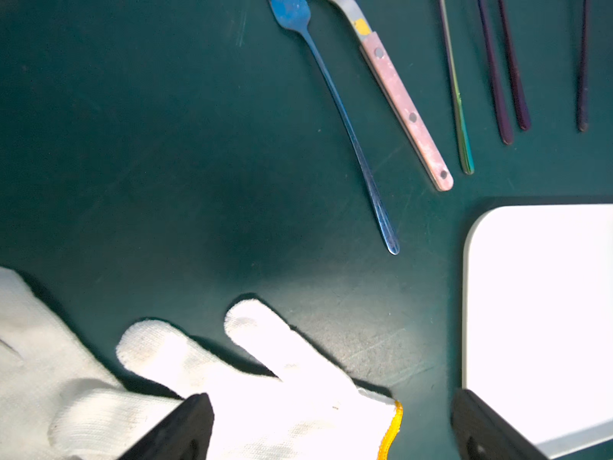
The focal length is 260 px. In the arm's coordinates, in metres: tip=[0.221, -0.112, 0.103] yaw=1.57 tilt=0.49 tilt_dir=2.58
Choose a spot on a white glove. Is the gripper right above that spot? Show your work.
White glove: pixel (299, 416)
Where the gripper would land: (297, 311)
Gap right in the picture ≈ -0.001 m
Gap up in the picture ≈ -0.068 m
Picture right, in the arm's axes = (cos(yaw), sin(yaw)) = (cos(1.57), sin(1.57)) = (0.001, 1.000)
Picture up, in the arm's axes = (-sin(yaw), cos(yaw)) = (-1.000, 0.001)
Move = gap right × picture right + gap up × picture up = -0.001 × (0.001, 1.000) + (-0.068) × (-1.000, 0.001) = (0.068, -0.001) m
Goal = tip + move = (0.221, -0.112) + (0.068, -0.001) = (0.289, -0.113) m
Length of the move = √(0.068² + (-0.001)²) = 0.068 m
Lined up (within 0.02 m)? 0.068 ≥ 0.02, so no
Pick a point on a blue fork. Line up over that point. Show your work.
Blue fork: pixel (287, 15)
Where the gripper would land: (297, 311)
Gap right in the picture ≈ -0.005 m
Gap up in the picture ≈ 0.185 m
Picture right, in the arm's axes = (cos(yaw), sin(yaw)) = (cos(1.57), sin(1.57)) = (0.001, 1.000)
Picture up, in the arm's axes = (-sin(yaw), cos(yaw)) = (-1.000, 0.001)
Move = gap right × picture right + gap up × picture up = -0.005 × (0.001, 1.000) + 0.185 × (-1.000, 0.001) = (-0.185, -0.005) m
Goal = tip + move = (0.221, -0.112) + (-0.185, -0.005) = (0.036, -0.117) m
Length of the move = √((-0.185)² + (-0.005)²) = 0.185 m
Already lined up (within 0.02 m)? 0.185 ≥ 0.02, so no
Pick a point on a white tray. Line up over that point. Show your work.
White tray: pixel (583, 278)
Where the gripper would land: (297, 311)
Gap right in the picture ≈ 0.280 m
Gap up in the picture ≈ 0.008 m
Picture right, in the arm's axes = (cos(yaw), sin(yaw)) = (cos(1.57), sin(1.57)) = (0.001, 1.000)
Picture up, in the arm's axes = (-sin(yaw), cos(yaw)) = (-1.000, 0.001)
Move = gap right × picture right + gap up × picture up = 0.280 × (0.001, 1.000) + 0.008 × (-1.000, 0.001) = (-0.008, 0.280) m
Goal = tip + move = (0.221, -0.112) + (-0.008, 0.280) = (0.213, 0.168) m
Length of the move = √((-0.008)² + 0.280²) = 0.280 m
Already lined up (within 0.02 m)? 0.280 ≥ 0.02, so no
